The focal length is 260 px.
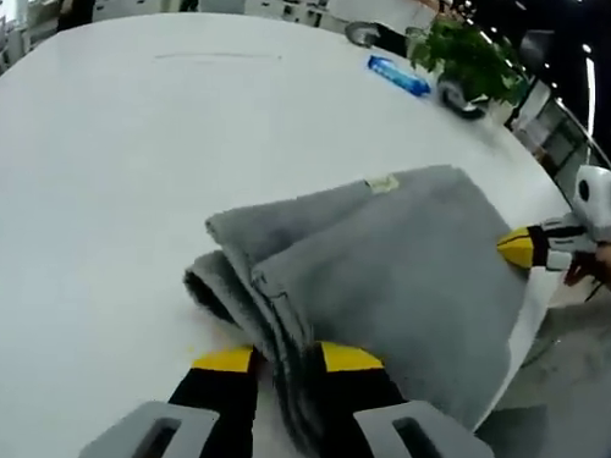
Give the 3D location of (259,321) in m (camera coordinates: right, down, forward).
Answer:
(-0.020, 0.042, 0.111)

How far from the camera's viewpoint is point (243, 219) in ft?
0.45

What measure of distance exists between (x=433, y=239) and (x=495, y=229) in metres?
0.15

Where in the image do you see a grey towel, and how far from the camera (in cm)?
[396, 268], 15.2 cm

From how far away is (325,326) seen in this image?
12.2 centimetres

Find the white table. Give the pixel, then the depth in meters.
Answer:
(65, 171), 0.133 meters

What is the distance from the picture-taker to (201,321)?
0.382 ft

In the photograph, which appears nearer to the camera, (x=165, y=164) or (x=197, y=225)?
(x=197, y=225)

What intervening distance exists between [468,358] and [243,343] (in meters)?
0.14

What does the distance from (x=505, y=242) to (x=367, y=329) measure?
0.23 metres

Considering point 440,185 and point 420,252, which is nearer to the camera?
point 420,252

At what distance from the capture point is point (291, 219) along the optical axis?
15.1cm

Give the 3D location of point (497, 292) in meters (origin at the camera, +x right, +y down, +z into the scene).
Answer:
(0.172, 0.054, 0.178)

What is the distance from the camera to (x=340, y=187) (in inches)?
7.26

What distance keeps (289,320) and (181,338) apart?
54mm

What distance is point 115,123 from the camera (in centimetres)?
17.8

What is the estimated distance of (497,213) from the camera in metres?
0.29

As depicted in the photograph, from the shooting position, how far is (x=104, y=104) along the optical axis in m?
0.19

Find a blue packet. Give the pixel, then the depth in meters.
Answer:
(396, 72), 0.544 meters

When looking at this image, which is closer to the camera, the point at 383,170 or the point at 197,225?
the point at 197,225

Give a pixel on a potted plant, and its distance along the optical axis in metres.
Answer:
(468, 60), 0.480 metres
